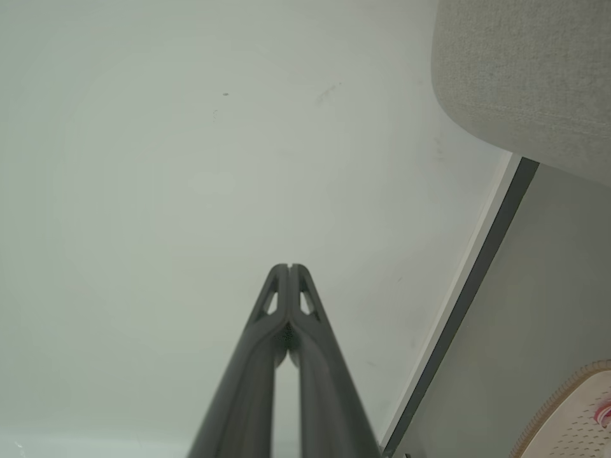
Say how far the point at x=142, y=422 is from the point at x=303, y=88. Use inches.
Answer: 38.6 in
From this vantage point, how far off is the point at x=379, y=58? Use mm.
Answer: 514 mm
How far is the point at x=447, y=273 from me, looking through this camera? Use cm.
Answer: 69.5 cm
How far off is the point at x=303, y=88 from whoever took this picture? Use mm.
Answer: 523 mm
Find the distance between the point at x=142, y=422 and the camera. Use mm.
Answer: 841 mm
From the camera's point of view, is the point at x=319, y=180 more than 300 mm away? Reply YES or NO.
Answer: YES
